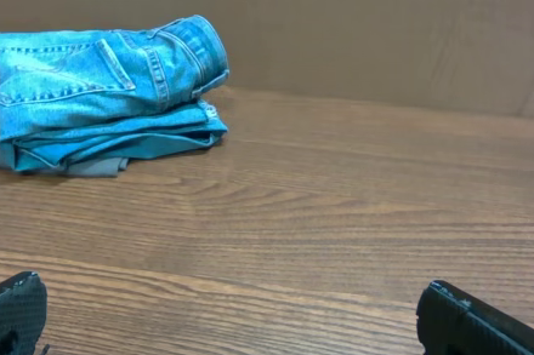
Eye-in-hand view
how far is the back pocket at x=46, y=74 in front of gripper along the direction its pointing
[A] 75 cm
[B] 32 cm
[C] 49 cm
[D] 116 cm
B
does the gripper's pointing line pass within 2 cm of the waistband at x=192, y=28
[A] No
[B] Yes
A
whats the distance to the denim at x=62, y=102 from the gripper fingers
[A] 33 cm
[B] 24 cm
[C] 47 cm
A
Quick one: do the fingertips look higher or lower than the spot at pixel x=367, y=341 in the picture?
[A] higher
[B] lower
A
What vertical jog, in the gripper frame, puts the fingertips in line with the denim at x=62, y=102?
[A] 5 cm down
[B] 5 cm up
A
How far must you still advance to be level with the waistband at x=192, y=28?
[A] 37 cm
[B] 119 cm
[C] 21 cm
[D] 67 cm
A
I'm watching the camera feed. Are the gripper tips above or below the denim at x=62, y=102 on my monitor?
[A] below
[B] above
A
